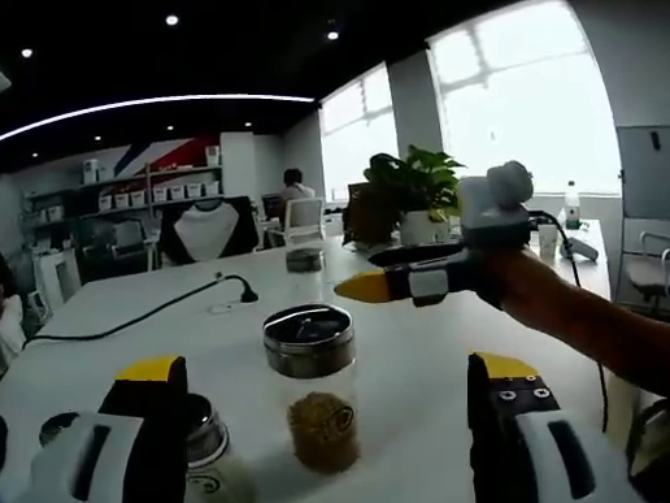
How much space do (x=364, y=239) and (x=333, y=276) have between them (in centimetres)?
47.8

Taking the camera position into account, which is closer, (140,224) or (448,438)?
(448,438)

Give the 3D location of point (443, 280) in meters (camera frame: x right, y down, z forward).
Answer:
(0.088, 0.024, 0.208)

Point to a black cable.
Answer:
[156,313]

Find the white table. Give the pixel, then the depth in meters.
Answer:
(410, 384), 0.256 meters

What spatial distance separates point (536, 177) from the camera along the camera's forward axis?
1764mm

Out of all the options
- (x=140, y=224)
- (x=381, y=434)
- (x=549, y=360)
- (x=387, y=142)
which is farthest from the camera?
(x=140, y=224)

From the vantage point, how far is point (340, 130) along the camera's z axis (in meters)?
3.82

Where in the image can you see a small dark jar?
(59, 426)

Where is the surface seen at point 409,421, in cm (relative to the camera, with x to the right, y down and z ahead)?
(6.6, 15.2, 20.2)

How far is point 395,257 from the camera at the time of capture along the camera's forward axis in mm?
305

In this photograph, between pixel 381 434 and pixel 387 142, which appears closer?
pixel 381 434

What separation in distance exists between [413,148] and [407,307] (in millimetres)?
683

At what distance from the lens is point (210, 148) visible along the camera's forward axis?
4416mm

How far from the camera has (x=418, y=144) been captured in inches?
104.55

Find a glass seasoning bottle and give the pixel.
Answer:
(316, 390)

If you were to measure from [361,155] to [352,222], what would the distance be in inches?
104.57

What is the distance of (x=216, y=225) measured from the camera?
1143 millimetres

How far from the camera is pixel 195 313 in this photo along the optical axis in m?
0.48

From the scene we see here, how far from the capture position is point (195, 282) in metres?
0.70

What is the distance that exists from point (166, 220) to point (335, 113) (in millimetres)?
3486

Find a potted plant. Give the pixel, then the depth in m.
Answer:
(420, 190), 0.893 m
